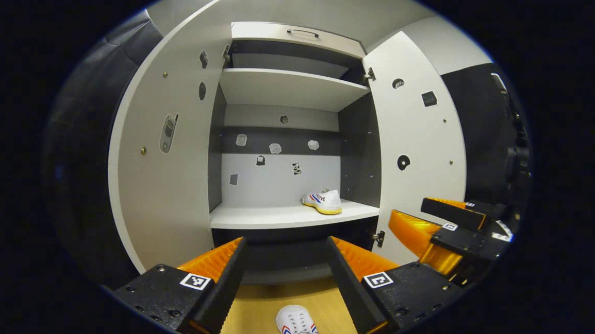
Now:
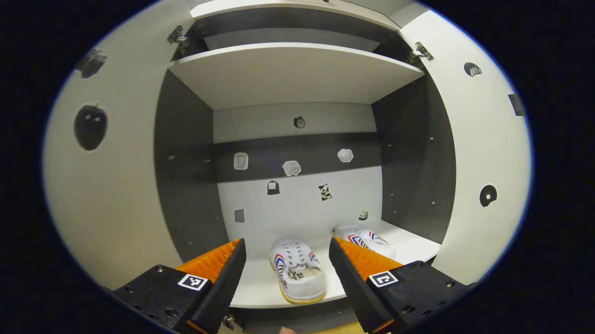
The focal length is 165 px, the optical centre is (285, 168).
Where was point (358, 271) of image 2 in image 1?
on the gripper
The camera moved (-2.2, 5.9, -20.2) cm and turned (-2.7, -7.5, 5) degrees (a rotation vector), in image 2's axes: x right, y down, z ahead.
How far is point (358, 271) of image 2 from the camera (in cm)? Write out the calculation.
Match in image 1: it moves with the camera, so can't triangulate
Depth: about 7.8 cm
